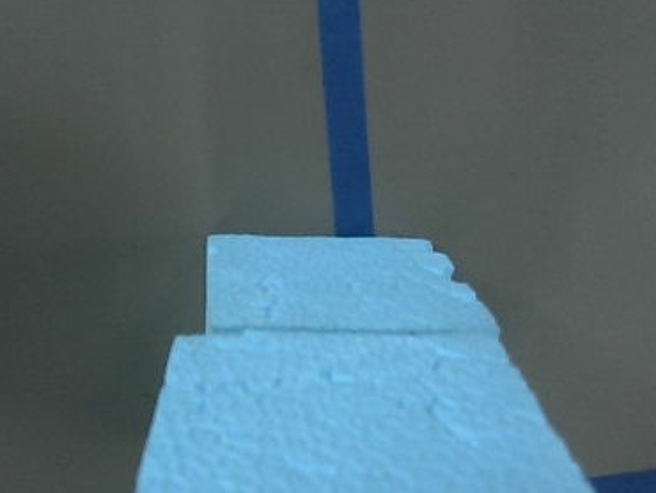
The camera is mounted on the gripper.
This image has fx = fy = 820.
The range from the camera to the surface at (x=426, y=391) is 13.9 cm.
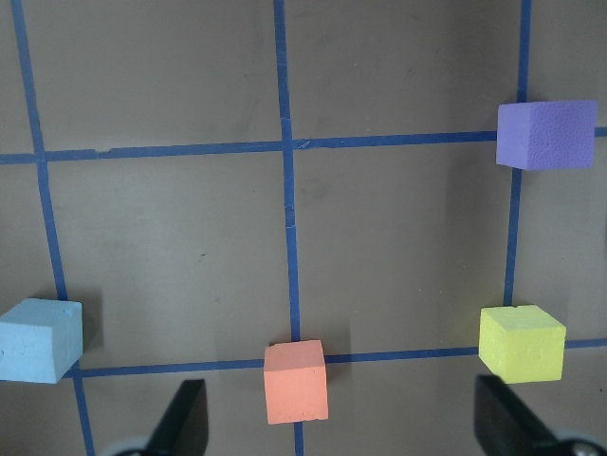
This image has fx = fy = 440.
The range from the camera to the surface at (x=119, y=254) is 45.7 cm.
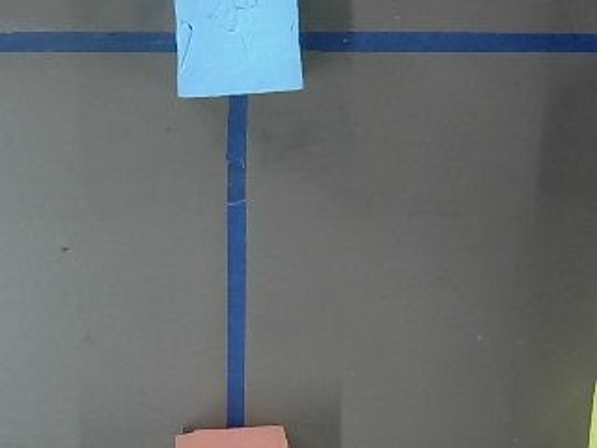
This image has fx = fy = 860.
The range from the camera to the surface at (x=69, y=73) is 44.3 cm.
